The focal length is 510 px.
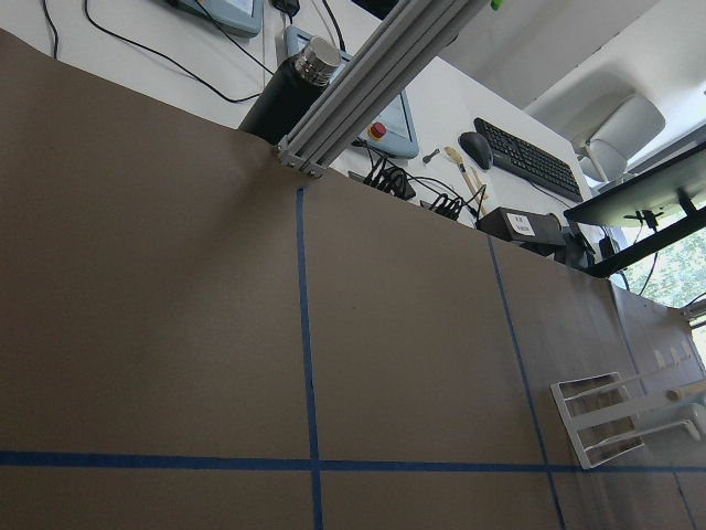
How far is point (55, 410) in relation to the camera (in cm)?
39.4

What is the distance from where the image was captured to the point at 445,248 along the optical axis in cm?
81.7

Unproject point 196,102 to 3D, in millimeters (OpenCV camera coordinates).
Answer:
(-238, -252, 778)

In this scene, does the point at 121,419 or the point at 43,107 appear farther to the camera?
the point at 43,107

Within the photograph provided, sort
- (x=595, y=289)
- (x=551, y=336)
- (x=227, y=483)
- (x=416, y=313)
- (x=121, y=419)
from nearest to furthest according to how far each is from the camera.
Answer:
(x=121, y=419), (x=227, y=483), (x=416, y=313), (x=551, y=336), (x=595, y=289)

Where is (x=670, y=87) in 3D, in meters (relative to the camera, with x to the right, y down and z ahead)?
(1.476, -0.840, 2.379)

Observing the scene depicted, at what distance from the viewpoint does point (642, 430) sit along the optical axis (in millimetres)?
764

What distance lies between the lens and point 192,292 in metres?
0.511

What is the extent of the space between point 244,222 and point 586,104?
7.515 feet

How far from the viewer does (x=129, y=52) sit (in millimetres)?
742

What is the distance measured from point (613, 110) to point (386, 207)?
6.671 ft

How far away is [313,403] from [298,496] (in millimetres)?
92

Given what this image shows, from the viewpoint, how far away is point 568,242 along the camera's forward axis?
1279 millimetres

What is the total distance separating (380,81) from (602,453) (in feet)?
2.229

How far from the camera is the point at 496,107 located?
58.80 inches

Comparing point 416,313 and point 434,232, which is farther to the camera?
point 434,232

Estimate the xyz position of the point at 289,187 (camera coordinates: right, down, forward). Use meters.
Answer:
(-0.082, -0.104, 0.661)

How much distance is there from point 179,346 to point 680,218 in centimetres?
127.0

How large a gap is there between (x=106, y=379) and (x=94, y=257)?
11.4 cm

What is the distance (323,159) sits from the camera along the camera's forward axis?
2.195ft

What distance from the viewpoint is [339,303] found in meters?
0.626

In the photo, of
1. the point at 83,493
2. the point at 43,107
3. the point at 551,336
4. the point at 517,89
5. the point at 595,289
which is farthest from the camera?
the point at 517,89
